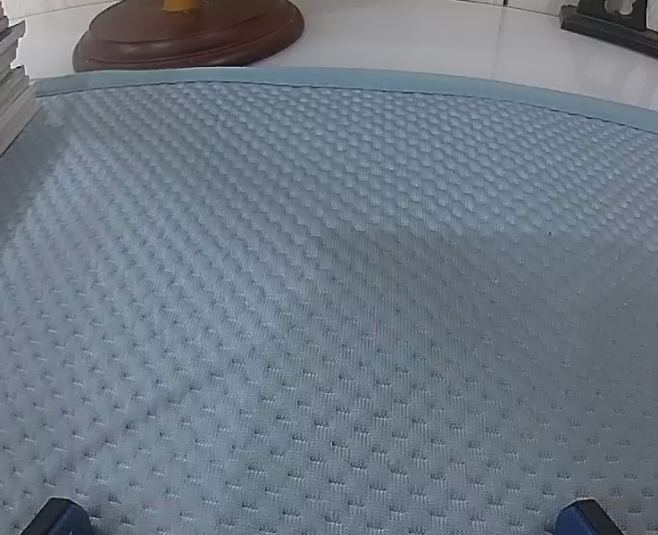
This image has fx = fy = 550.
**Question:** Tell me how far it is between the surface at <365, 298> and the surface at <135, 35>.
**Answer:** ~8 inches

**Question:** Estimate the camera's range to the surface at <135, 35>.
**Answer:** I'd say 10 inches.

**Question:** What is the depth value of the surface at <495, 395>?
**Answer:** Its depth is about 5 inches.

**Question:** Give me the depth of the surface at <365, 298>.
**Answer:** Looks like 6 inches.

